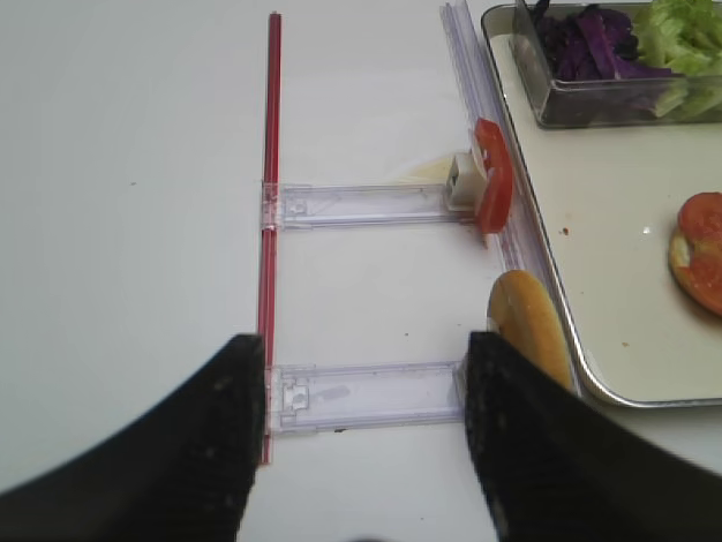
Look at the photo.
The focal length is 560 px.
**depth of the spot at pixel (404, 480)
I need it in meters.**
0.315

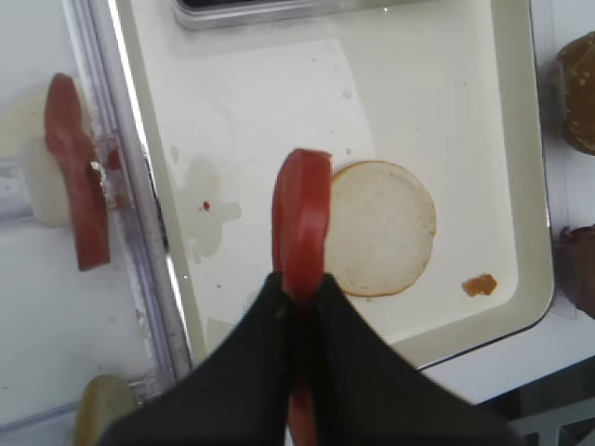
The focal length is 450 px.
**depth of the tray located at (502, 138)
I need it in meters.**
0.327

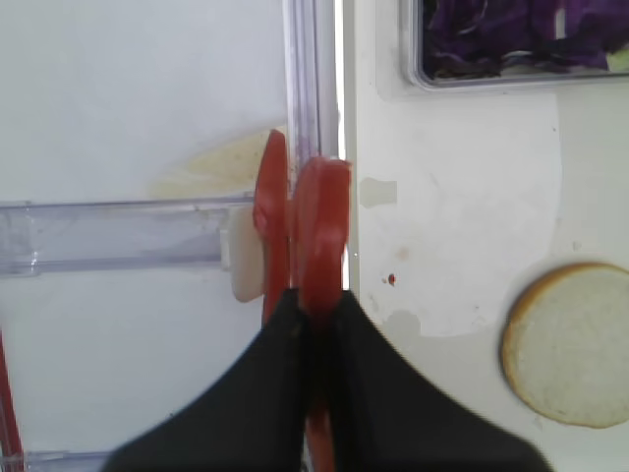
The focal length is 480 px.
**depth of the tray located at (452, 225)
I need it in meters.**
0.245

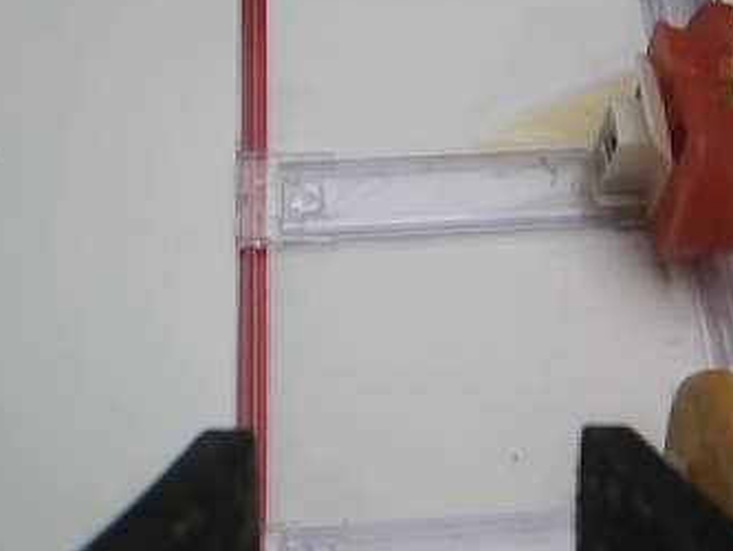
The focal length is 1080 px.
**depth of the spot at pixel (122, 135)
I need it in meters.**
0.423

